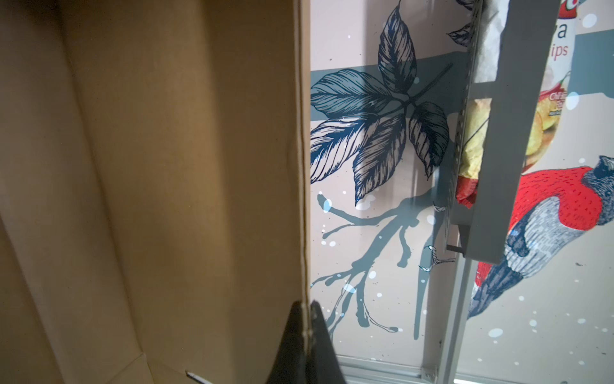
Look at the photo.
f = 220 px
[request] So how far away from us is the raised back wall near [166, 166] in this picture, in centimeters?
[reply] I'd say 13.0 centimeters.
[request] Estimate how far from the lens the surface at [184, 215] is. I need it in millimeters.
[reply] It's 134 millimeters away.
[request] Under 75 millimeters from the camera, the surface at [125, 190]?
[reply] No
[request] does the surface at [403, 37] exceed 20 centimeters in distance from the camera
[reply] Yes
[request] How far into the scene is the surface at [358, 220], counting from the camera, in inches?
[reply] That's 18.5 inches.
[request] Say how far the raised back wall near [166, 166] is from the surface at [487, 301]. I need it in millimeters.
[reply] About 619 millimeters, straight-line.
